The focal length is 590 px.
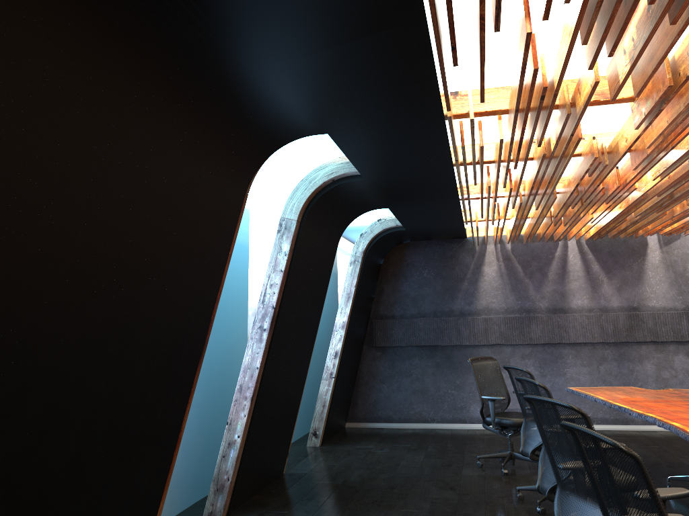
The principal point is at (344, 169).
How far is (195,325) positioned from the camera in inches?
160

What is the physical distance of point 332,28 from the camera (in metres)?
2.89

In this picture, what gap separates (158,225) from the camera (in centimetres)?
340

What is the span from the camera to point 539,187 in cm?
585

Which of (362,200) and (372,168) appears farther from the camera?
(362,200)

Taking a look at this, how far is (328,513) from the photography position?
5315 mm

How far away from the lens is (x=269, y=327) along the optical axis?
5.56m

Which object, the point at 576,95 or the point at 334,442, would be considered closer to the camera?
the point at 576,95

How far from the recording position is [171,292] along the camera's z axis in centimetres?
367

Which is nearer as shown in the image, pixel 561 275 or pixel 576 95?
pixel 576 95

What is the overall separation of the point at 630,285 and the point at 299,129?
24.5 ft

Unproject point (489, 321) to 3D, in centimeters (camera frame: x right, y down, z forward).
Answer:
(241, 252, 979)

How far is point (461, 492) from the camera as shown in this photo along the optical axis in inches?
232

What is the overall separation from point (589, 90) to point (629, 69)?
1.19ft

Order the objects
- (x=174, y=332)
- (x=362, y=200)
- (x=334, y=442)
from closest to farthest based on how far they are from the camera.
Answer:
(x=174, y=332), (x=362, y=200), (x=334, y=442)

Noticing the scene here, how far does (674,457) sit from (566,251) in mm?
3427

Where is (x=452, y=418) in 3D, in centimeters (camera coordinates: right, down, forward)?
(175, 405, 957)

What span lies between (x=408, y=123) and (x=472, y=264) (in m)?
6.40

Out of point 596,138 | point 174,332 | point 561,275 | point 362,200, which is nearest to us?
point 174,332

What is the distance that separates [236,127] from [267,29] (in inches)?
43.9

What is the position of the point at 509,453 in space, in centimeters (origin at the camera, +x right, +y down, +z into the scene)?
(191, 329, 683)

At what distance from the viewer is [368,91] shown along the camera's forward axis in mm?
3656

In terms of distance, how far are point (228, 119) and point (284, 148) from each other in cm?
283
